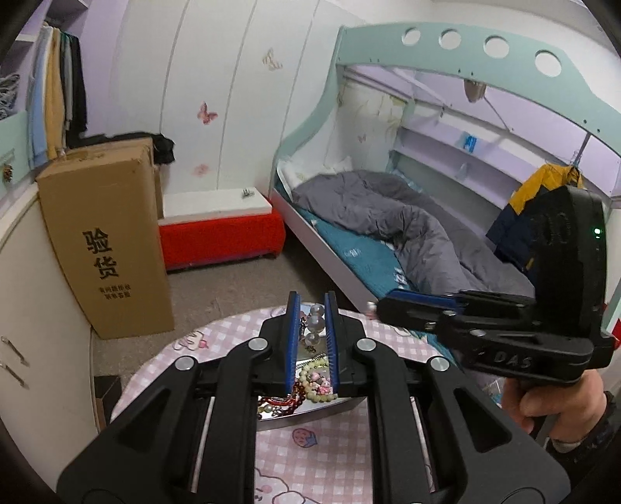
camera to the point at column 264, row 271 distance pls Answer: about 1.48 m
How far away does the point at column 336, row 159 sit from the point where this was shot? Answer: about 1.81 m
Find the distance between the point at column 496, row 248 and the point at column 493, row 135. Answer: about 0.86 m
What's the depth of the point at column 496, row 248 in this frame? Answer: about 1.22 m
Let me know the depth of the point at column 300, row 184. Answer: about 1.43 m
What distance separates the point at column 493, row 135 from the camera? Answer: about 1.29 m
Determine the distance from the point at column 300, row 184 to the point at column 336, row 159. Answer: about 0.54 m
